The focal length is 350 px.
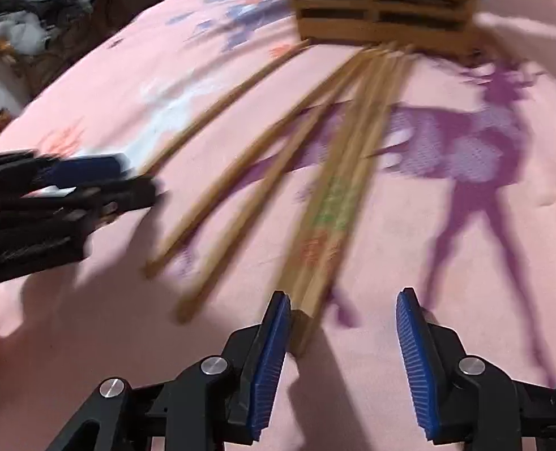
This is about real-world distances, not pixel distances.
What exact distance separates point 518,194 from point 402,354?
0.301 feet

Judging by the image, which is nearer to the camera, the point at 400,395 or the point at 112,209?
the point at 400,395

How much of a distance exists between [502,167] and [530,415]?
0.407 ft

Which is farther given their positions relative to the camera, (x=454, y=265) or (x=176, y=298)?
(x=176, y=298)

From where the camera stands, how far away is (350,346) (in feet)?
0.393

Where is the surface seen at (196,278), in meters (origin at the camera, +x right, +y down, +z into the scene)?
(-0.038, 0.024, 0.155)

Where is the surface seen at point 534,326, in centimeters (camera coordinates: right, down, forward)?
(9.2, 3.9, 9.9)

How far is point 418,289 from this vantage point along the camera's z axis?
0.124 m

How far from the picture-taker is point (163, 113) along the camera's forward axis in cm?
24.8

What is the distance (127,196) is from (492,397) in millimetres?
173

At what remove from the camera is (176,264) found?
16.3cm

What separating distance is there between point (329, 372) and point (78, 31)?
6.720ft

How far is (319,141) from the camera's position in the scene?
0.603 feet

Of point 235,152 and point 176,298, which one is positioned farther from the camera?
point 235,152

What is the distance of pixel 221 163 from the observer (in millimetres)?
194

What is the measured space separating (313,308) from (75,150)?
9.90 inches

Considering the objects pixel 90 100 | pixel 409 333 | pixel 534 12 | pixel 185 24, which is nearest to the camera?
pixel 409 333

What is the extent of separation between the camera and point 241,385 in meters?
0.077

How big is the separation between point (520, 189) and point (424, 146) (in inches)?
2.09

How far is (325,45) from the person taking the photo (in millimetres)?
249

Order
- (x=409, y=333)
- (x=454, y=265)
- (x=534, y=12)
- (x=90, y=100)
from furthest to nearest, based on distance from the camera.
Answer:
1. (x=90, y=100)
2. (x=534, y=12)
3. (x=454, y=265)
4. (x=409, y=333)

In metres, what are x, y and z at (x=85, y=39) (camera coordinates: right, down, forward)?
(-1.209, -1.055, 1.632)

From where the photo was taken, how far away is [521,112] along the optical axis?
154mm
